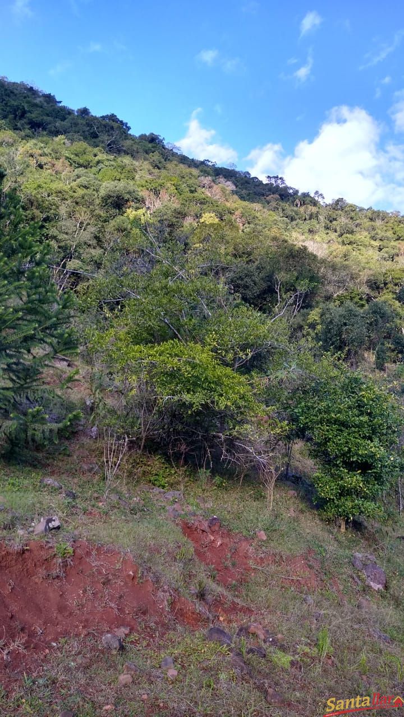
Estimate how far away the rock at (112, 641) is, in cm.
411.7
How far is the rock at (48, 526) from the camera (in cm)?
527.5
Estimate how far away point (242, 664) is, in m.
4.23
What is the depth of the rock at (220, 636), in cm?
465.6
